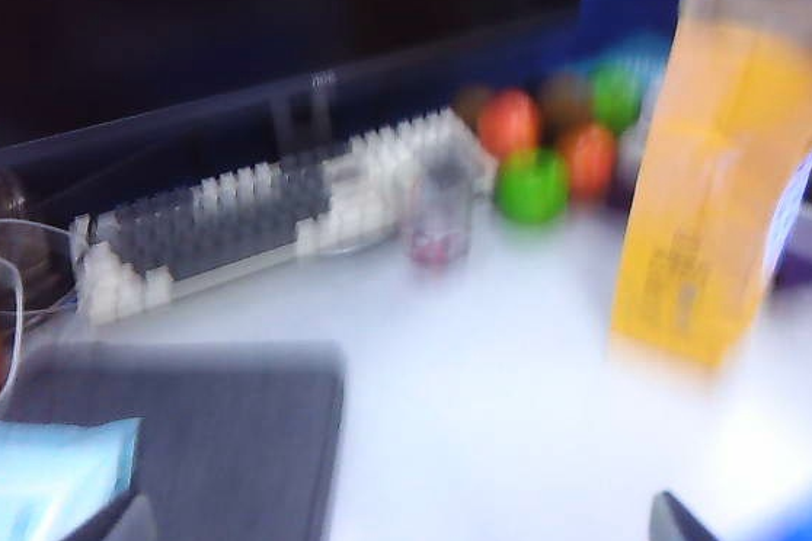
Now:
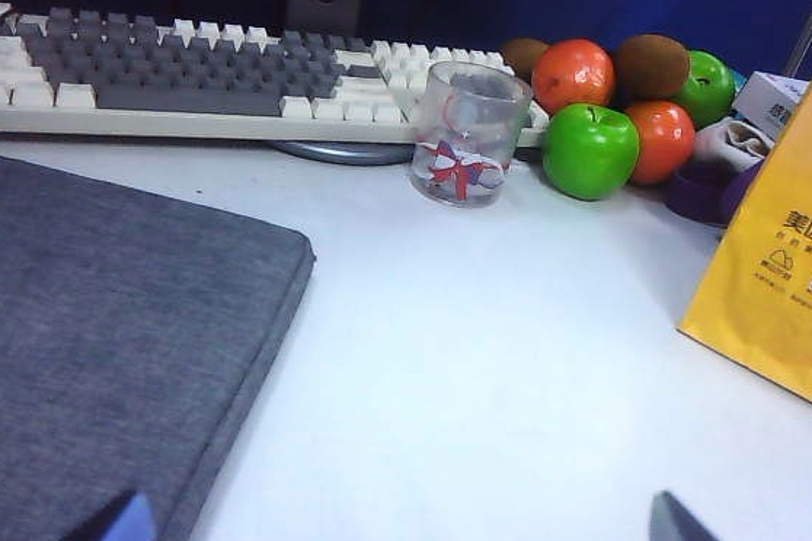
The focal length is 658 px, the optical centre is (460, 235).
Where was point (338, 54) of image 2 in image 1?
[325, 164]
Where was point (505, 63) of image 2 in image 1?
[456, 115]
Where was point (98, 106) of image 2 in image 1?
[175, 280]
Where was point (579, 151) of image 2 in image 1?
[523, 192]
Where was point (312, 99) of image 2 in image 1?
[315, 217]
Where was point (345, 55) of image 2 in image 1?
[331, 163]
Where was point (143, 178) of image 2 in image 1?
[220, 320]
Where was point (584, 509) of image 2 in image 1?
[545, 490]
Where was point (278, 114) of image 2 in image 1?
[295, 239]
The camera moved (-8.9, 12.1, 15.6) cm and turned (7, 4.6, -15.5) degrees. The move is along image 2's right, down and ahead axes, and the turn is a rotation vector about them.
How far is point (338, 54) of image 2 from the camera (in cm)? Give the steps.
Same point in image 1: (325, 164)
Lens distortion: small
Corrected for the turn = (325, 164) rotated by (-7, -4.6, 15.5) degrees = (284, 202)
Disparity in y = 202 - 54 = 148 px
Pixels from centre = 202 - 235 = -33 px
Depth = (focal length × move down - pixels from centre × move ahead) / disparity = (658 × 12.1 - (-33) × 15.6) / 148 = (7961.8 - (-514.8)) / 148 = 8476.6 / 148 = 57.3 cm
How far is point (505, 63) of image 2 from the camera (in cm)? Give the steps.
Same point in image 1: (456, 115)
Lens distortion: small
Corrected for the turn = (456, 115) rotated by (-7, -4.6, 15.5) degrees = (425, 192)
Disparity in y = 192 - 63 = 129 px
Pixels from centre = 192 - 235 = -43 px
Depth = (focal length × move down - pixels from centre × move ahead) / disparity = (658 × 12.1 - (-43) × 15.6) / 129 = (7961.8 - (-670.8)) / 129 = 8632.6 / 129 = 66.9 cm
